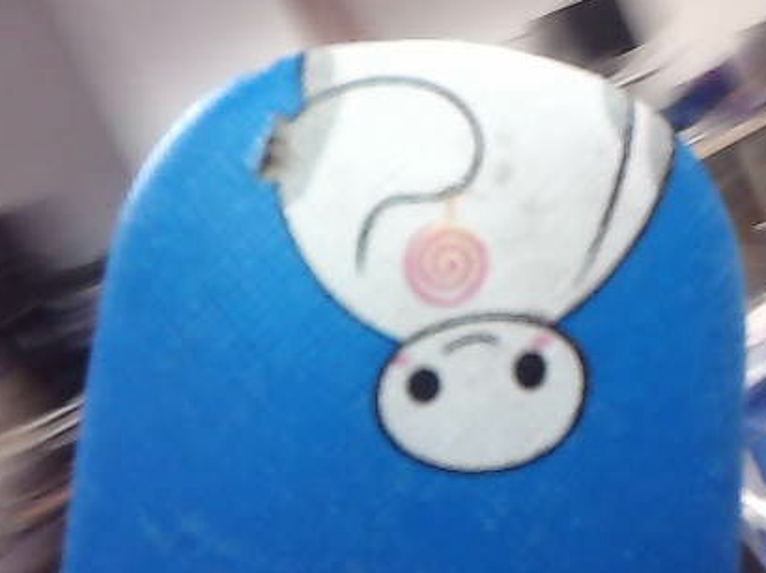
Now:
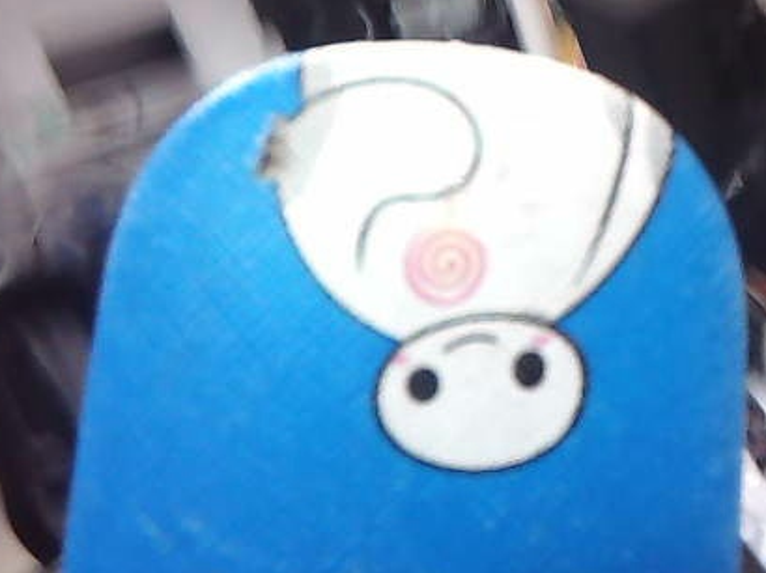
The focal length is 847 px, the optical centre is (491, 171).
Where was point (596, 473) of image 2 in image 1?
moved
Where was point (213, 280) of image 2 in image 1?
moved
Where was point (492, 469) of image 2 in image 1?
moved
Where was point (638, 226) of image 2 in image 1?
moved
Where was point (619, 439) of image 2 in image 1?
moved
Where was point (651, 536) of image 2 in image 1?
moved
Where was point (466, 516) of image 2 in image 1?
moved
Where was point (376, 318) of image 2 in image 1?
moved
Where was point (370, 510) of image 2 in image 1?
moved
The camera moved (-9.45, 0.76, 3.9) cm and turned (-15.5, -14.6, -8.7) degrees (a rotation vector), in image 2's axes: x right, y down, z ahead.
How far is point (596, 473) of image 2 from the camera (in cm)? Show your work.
Same point in image 1: it moved, so can't triangulate
Depth by eye ≈ 7.4 cm
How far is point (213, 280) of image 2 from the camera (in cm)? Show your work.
Same point in image 1: it moved, so can't triangulate
Depth by eye ≈ 7.4 cm
